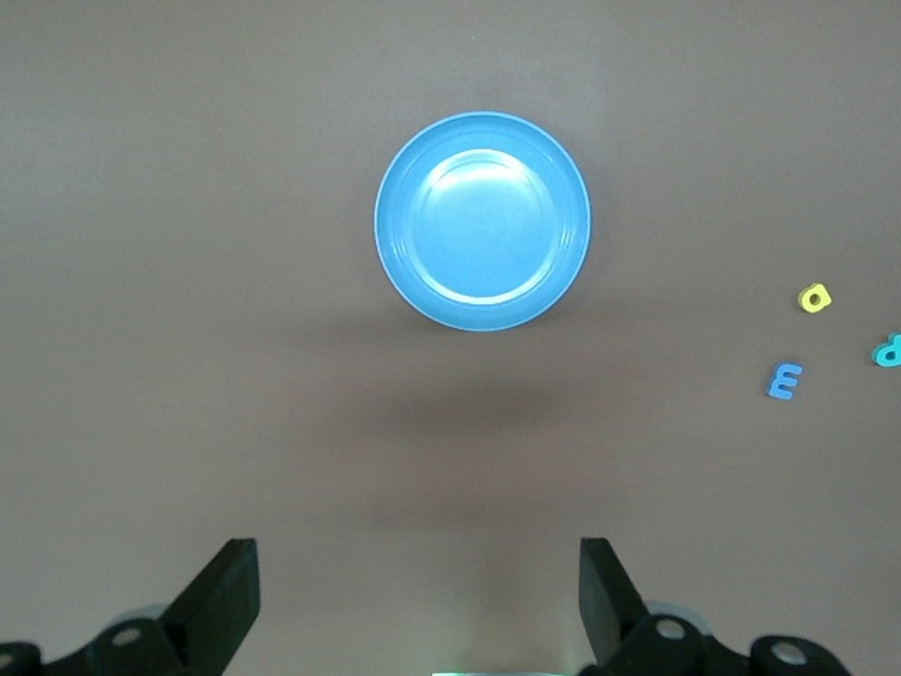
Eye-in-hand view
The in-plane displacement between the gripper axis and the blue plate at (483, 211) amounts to 3.7 centimetres right and 15.5 centimetres up.
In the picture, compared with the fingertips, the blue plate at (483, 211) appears higher.
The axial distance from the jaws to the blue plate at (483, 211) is 36.4 centimetres.
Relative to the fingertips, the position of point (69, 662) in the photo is lower.
